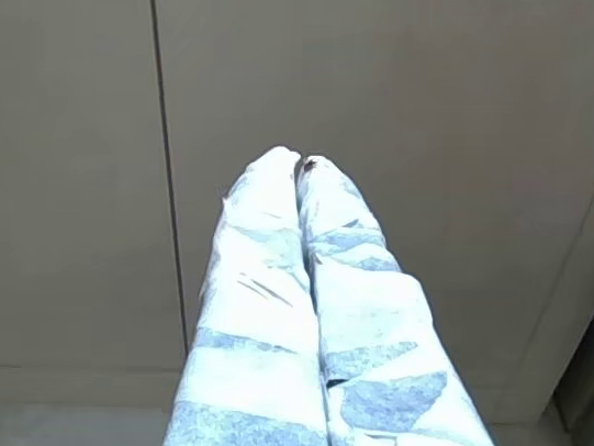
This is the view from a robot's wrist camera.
**Question:** I'm wondering how far the point at (459, 298) is from the point at (484, 248). I need it in cm.
**Answer:** approx. 9.7 cm

**Question:** Which lies at a shorter distance from the camera: the point at (552, 223) or the point at (45, 401)?
**Answer:** the point at (552, 223)

**Question:** What's the range from the camera to the point at (484, 248)? I need it in cm.
**Answer:** approx. 95.6 cm

**Question:** Is it the case that the point at (100, 104) lies farther from the camera than the point at (459, 298)?
**Answer:** no

**Question:** Where along the depth axis is the point at (560, 435), counting from the camera? I need it in cm.
**Answer:** approx. 114.8 cm

**Question:** Work out how far the point at (75, 193) is from the camera's viewpoint. I need it in cm.
**Answer:** approx. 93.1 cm

**Question:** So how far is the point at (45, 401) from the point at (75, 193)? I need it in cm.
**Answer:** approx. 52.3 cm

